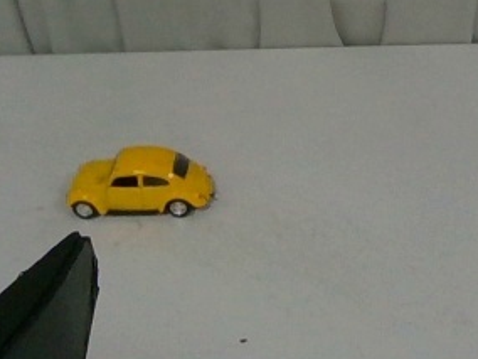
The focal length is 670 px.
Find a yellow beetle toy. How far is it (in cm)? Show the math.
Position in the image: (140, 186)
Edges: (71, 182), (212, 180)
Apparent size = √((212 - 71)² + (182 - 180)²) = 141 px
Physical size ≈ 10.2 cm
Distance = focal length × physical size / apparent size = 670 × 10.2 / 141 = 48.5 cm
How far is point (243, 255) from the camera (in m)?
0.455
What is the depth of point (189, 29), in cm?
65.4
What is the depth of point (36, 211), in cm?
49.4
